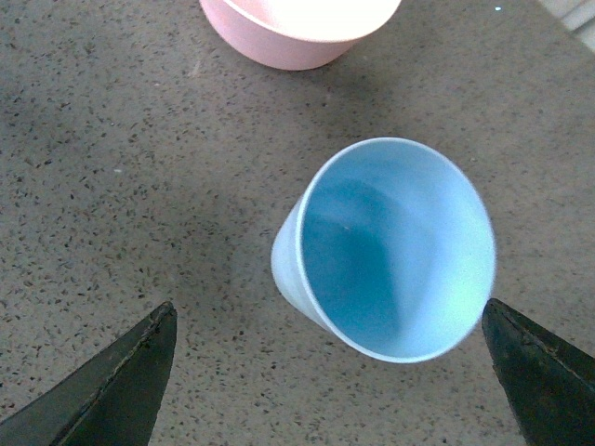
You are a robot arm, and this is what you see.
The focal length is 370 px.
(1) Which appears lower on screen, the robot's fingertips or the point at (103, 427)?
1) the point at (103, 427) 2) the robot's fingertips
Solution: 1) the point at (103, 427)
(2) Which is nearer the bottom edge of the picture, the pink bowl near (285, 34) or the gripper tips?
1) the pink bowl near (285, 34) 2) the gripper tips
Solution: 2) the gripper tips
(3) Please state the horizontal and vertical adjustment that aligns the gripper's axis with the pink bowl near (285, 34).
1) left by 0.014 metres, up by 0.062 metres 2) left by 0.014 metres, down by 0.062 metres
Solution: 1) left by 0.014 metres, up by 0.062 metres
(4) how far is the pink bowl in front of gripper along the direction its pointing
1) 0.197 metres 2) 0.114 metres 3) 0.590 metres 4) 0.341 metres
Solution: 2) 0.114 metres
